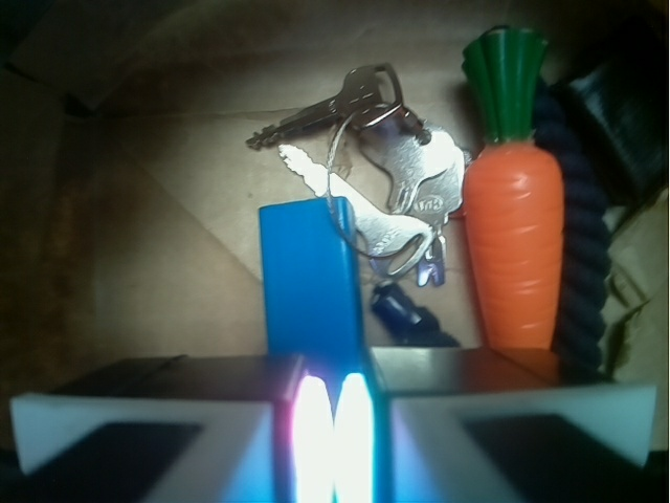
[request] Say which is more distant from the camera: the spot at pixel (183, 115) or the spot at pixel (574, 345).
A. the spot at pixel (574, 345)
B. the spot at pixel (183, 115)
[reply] B
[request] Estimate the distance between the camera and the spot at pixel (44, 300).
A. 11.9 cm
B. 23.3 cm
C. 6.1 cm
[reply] A
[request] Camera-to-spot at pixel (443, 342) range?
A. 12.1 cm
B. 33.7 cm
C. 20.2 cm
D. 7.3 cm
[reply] A
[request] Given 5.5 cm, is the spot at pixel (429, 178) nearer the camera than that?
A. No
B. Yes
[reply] A
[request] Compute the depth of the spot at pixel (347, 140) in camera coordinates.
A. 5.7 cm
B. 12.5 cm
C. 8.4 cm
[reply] B
